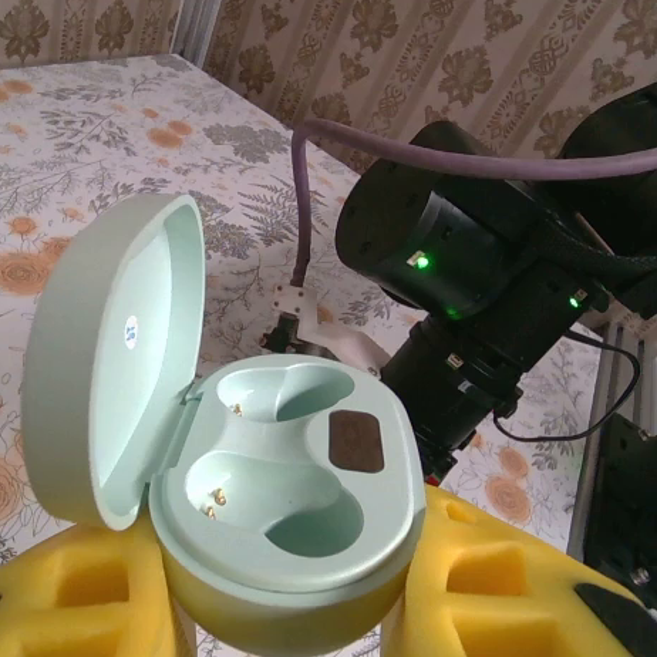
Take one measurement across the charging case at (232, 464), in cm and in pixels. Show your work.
Physical size ~ 5.7 cm
Edge pixels: (47, 284), (385, 612)
Size in pixels = sqrt((385 - 47)**2 + (612 - 284)**2) = 471 px
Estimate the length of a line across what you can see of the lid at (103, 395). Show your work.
Physical size ~ 4.4 cm
Edge pixels: (79, 520), (144, 195)
Size in pixels = sqrt((144 - 79)**2 + (520 - 195)**2) = 331 px
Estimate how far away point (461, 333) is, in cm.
27.0
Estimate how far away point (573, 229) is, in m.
0.232
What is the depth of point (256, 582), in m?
0.064
